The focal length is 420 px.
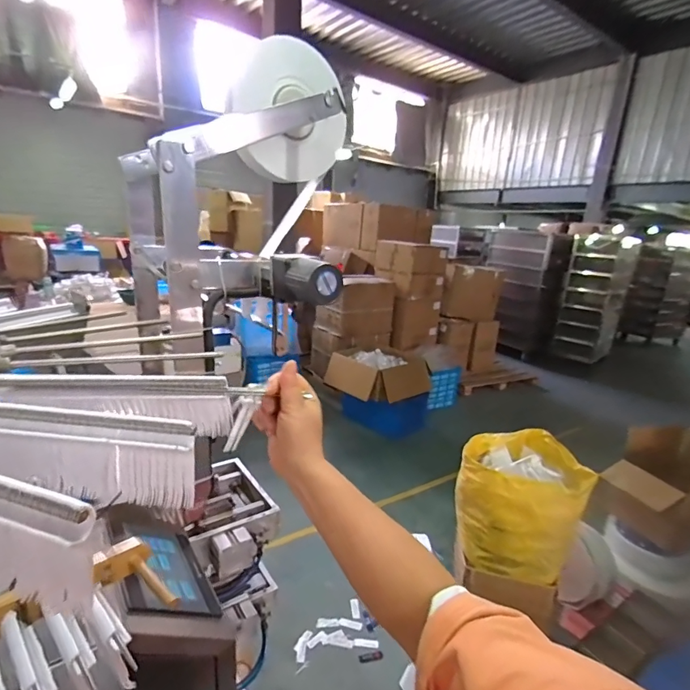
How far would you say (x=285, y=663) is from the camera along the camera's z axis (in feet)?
4.75

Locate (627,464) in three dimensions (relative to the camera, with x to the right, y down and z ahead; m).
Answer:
(1.147, 0.488, 1.656)

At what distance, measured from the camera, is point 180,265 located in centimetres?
68.7

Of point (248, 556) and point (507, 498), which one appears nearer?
point (248, 556)

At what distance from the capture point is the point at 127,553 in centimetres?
44.2

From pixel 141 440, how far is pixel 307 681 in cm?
157.8

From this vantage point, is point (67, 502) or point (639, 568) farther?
point (639, 568)

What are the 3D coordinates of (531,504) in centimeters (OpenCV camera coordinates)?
(51.0, 43.7, 111.5)

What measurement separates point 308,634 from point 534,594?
2.831 feet

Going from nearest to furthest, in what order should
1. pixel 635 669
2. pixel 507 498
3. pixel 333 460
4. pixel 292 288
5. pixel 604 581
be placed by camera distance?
pixel 292 288
pixel 507 498
pixel 635 669
pixel 604 581
pixel 333 460

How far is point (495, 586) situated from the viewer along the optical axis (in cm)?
114.6

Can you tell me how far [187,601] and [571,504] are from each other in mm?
986

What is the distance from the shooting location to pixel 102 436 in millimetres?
331

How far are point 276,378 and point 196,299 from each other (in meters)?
0.34

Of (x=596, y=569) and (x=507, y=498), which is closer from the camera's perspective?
(x=507, y=498)

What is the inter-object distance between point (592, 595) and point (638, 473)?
1.823 feet

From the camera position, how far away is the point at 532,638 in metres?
0.31

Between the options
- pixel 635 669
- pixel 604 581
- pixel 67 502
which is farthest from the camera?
pixel 604 581

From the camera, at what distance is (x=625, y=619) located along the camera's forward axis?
1.32m

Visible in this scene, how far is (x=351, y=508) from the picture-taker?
413 millimetres

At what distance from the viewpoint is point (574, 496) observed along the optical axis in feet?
3.58

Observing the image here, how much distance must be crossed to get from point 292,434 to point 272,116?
644 mm

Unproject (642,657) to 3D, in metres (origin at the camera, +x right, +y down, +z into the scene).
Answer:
(0.964, 1.013, 1.287)
